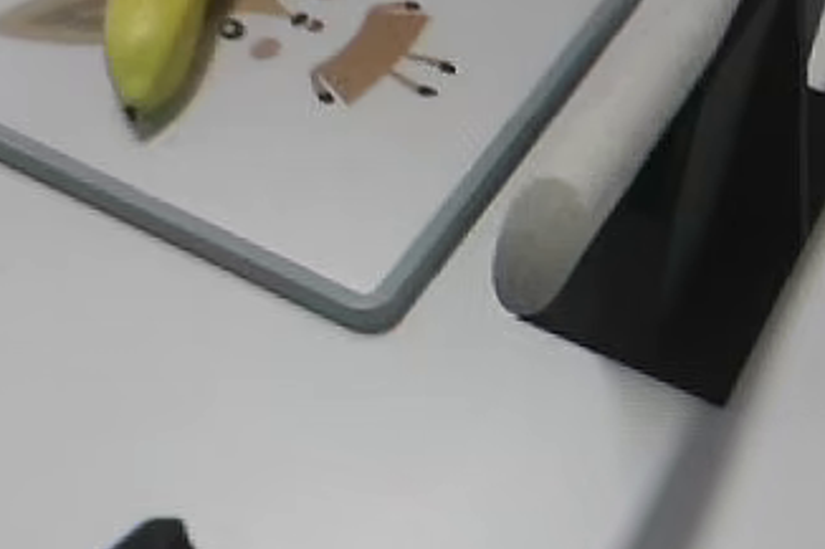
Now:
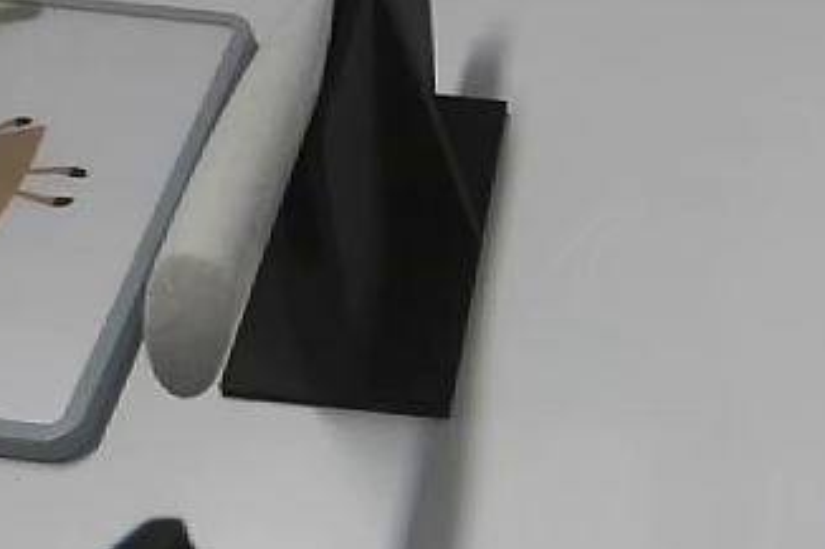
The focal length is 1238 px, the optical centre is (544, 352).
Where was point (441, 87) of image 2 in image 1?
[811, 80]
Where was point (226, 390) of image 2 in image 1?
[522, 312]
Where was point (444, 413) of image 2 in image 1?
[720, 400]
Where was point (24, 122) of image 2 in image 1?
[412, 7]
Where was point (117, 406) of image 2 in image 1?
[422, 295]
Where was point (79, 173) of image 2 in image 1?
[449, 69]
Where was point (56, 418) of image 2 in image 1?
[369, 290]
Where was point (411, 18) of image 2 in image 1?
[811, 3]
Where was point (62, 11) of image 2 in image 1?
out of view
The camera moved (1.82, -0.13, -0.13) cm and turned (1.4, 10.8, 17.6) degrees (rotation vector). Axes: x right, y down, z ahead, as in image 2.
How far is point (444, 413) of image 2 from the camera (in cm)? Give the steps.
Same point in image 1: (720, 400)
Lens distortion: small
With the camera's turn undone = (720, 400) rotated by (-1.4, -10.8, -17.6) degrees = (500, 410)
Disparity in x = 500 - 444 = 56 px
Pixels from centre = 500 - 544 = -44 px
Depth = (focal length * move right - pixels from centre * move ahead) / disparity = (1238 * 1.82 - (-44) * (-0.13)) / 56 = (2253.16 - 5.72) / 56 = 2247.44 / 56 = 40.1 cm
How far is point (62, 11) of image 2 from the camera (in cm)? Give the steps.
Same point in image 1: out of view, so can't triangulate
Depth by eye ~ 52.2 cm
